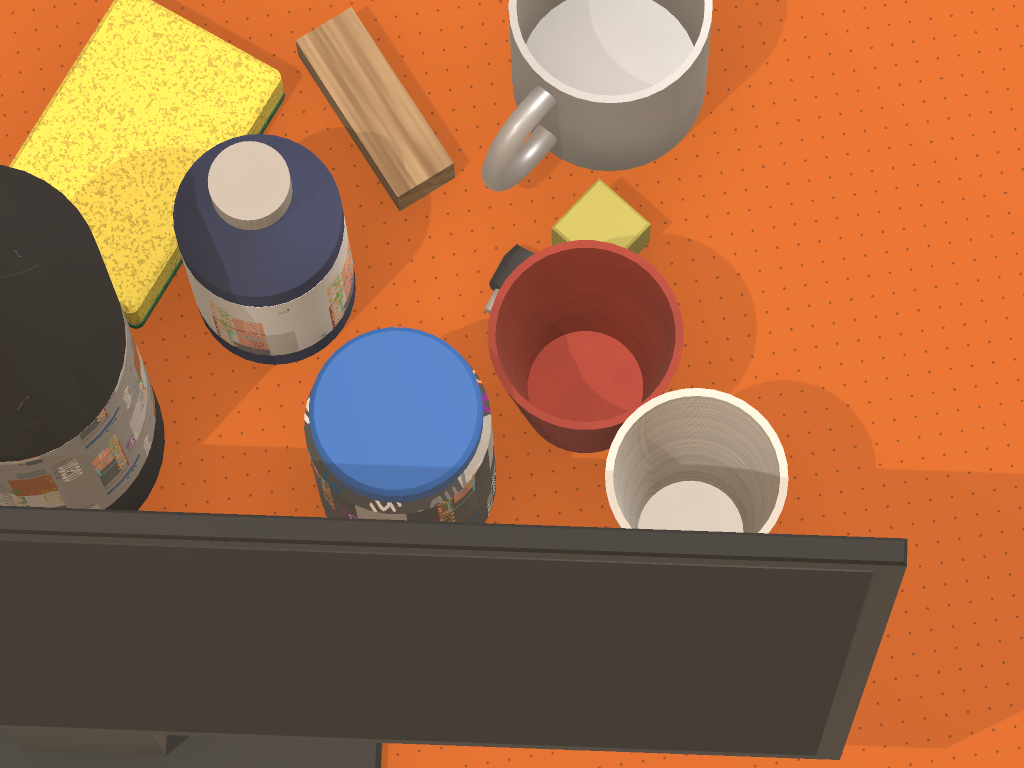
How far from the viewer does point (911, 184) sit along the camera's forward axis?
1.79m

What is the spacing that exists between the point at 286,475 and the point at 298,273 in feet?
0.39

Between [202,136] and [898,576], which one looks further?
[202,136]

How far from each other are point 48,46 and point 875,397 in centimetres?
36.0

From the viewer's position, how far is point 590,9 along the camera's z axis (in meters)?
1.80

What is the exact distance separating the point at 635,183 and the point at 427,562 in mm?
514

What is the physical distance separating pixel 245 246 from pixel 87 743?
0.20 m

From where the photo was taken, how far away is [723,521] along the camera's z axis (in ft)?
5.74

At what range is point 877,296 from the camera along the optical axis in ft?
5.83

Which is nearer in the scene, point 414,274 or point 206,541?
point 206,541

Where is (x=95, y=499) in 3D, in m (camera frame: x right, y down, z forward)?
(-0.157, 0.044, 1.698)

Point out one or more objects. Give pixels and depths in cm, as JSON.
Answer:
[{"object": "jar", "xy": [401, 431], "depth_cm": 163.9}, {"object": "mug", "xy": [600, 65], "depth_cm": 179.6}]

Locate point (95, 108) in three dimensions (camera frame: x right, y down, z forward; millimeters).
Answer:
(-164, -108, 1771)

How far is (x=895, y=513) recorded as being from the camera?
1.75 metres

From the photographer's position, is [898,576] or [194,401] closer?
[898,576]

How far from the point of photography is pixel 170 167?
1.76 meters

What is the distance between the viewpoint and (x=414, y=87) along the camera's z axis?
1.80 metres

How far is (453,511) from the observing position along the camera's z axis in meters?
1.68
